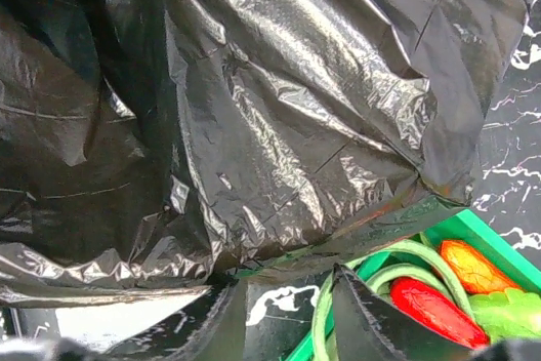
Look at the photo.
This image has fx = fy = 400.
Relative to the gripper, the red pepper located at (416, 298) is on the right.
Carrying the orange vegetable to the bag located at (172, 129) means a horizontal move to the left in the frame.
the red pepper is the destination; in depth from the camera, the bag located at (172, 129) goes farther
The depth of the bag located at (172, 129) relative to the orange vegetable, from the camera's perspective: closer.
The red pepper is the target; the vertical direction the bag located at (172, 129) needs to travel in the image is down.
